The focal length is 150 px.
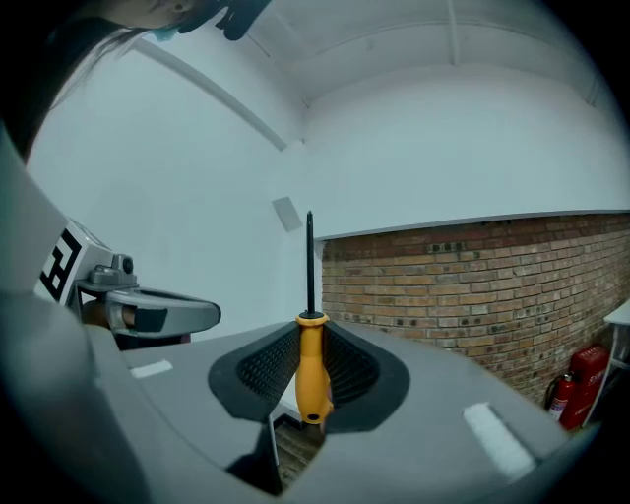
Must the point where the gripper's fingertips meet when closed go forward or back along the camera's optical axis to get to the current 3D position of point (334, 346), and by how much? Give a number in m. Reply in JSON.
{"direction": "back", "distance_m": 0.018}

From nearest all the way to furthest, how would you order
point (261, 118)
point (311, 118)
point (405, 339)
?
point (405, 339) < point (261, 118) < point (311, 118)

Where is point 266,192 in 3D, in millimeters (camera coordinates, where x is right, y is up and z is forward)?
(-307, 362, 886)

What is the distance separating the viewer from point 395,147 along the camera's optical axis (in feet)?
2.501

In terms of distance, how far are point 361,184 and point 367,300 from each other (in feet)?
2.347

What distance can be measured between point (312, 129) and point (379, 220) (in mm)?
1131

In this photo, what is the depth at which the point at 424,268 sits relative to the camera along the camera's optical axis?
0.712 m

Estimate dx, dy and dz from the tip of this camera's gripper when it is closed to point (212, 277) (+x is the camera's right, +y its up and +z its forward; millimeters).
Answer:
(-454, -73, 478)

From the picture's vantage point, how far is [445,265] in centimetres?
65.2

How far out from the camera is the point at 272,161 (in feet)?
3.091

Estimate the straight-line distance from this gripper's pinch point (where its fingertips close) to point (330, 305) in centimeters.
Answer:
93.8

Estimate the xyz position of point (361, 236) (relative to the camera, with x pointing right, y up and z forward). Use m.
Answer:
(0.312, 0.082, 0.944)

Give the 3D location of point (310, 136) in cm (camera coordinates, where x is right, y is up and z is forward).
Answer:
(-3.4, 103.8, 116.8)

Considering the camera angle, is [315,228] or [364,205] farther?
[315,228]

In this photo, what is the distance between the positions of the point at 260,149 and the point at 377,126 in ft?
2.804

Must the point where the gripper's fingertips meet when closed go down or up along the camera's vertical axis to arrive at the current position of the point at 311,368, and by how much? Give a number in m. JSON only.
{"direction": "down", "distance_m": 0.039}

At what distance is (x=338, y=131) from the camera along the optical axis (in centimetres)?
101.9

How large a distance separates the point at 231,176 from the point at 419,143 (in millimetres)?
1126

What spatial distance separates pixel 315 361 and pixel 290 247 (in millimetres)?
899

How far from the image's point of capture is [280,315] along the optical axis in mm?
876

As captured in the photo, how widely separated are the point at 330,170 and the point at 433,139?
722mm

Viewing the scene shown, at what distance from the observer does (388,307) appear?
0.778 metres

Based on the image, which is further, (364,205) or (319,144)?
(319,144)

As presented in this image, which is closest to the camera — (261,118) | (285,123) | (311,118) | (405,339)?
(405,339)

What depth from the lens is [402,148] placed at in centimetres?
73.7

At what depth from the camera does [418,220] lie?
649mm

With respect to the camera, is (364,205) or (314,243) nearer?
(364,205)
